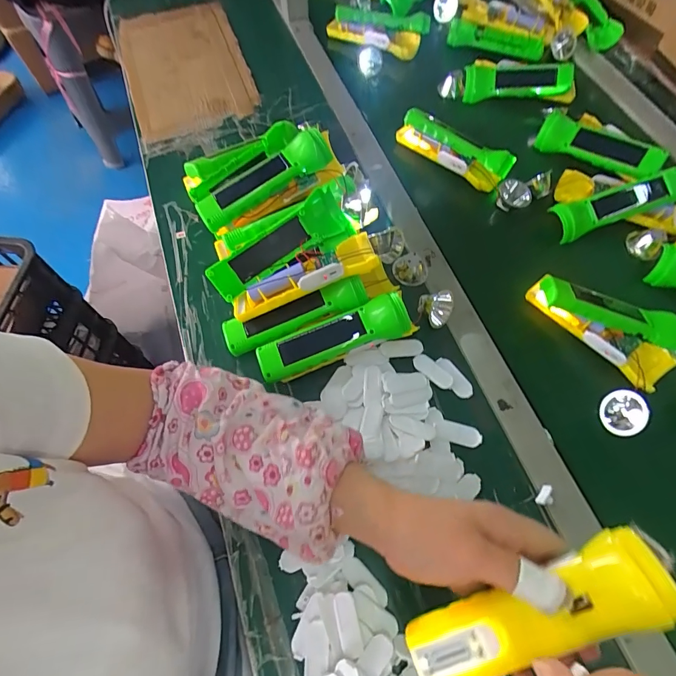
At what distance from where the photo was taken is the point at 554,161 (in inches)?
23.71

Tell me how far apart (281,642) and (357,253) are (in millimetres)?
367

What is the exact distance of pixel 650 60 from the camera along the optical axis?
634 mm

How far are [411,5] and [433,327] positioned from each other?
2.088 ft

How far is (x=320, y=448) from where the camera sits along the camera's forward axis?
29.0 centimetres

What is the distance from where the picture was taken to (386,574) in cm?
35.8

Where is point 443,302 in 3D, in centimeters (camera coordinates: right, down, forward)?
(12.0, -4.0, 44.3)

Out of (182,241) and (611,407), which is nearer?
(611,407)

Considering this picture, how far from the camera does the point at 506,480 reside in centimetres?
38.5

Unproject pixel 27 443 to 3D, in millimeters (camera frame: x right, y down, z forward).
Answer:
(-172, 58, 217)

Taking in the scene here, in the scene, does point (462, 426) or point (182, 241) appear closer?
point (462, 426)

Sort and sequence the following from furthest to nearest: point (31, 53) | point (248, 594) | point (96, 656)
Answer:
point (31, 53) > point (248, 594) > point (96, 656)

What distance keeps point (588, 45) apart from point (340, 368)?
2.357 feet

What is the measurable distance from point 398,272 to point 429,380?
0.445 ft

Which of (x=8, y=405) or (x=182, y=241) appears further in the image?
(x=182, y=241)

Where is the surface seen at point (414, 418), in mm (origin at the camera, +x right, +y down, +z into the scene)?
(78, 83, 402)

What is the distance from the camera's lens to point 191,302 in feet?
1.57

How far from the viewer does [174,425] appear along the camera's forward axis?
0.32m

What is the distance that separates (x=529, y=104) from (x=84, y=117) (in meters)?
1.27

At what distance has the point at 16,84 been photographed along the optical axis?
154.7cm

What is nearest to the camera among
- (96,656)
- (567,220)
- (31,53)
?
(96,656)

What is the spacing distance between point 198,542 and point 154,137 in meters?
0.57

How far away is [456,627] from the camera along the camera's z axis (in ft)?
0.84
